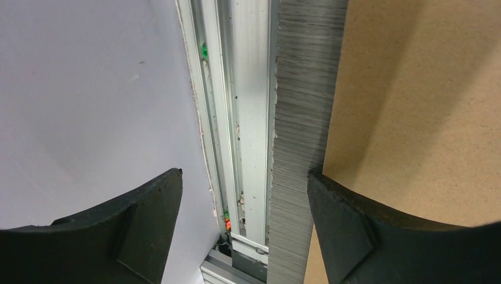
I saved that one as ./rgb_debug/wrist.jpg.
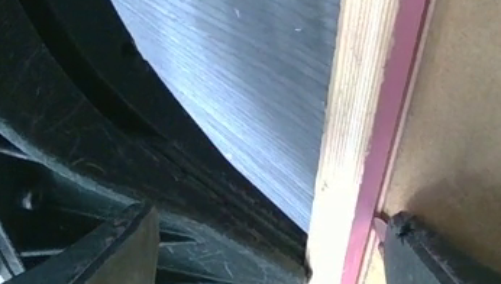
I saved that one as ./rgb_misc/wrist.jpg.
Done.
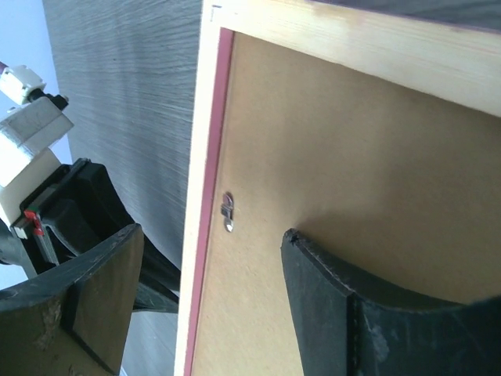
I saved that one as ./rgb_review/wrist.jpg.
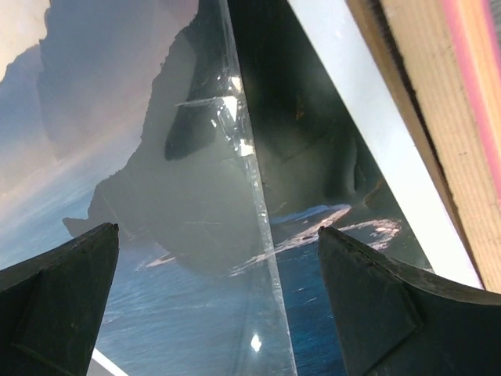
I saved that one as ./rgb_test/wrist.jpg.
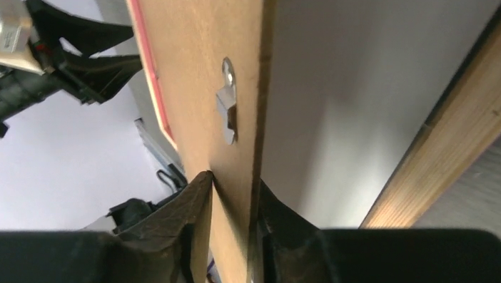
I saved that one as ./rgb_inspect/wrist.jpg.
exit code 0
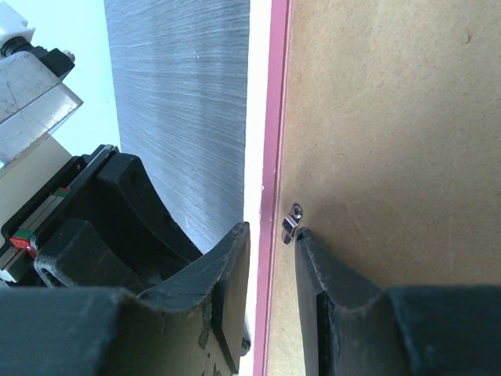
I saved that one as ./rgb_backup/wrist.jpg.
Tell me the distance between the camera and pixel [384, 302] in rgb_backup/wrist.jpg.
approximately 38 mm
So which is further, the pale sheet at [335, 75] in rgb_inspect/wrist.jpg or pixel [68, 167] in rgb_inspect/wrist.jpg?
pixel [68, 167] in rgb_inspect/wrist.jpg
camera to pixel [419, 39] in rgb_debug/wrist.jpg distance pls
approximately 86 mm
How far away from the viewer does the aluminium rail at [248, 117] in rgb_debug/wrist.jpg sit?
approximately 168 mm
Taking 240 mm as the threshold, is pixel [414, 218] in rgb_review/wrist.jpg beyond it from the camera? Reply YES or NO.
NO
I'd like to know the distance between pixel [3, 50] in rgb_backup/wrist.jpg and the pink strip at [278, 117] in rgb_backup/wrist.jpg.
approximately 123 mm
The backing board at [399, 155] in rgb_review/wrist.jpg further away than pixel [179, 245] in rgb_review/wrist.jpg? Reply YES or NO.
NO
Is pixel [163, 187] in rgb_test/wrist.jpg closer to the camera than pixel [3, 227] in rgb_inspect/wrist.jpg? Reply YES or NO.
YES
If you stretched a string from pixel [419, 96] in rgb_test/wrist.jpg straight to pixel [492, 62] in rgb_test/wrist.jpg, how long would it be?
approximately 25 mm
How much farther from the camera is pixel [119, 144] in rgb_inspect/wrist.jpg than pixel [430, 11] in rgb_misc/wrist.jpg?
663 mm
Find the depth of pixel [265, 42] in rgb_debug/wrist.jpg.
approximately 129 mm
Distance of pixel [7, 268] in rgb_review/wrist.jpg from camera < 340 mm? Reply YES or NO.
NO
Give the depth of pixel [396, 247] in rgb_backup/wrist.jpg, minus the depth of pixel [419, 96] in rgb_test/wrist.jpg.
-24 mm
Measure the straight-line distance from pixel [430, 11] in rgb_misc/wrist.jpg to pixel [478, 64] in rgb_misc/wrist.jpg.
approximately 13 mm
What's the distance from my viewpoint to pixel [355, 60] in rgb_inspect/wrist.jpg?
approximately 146 mm
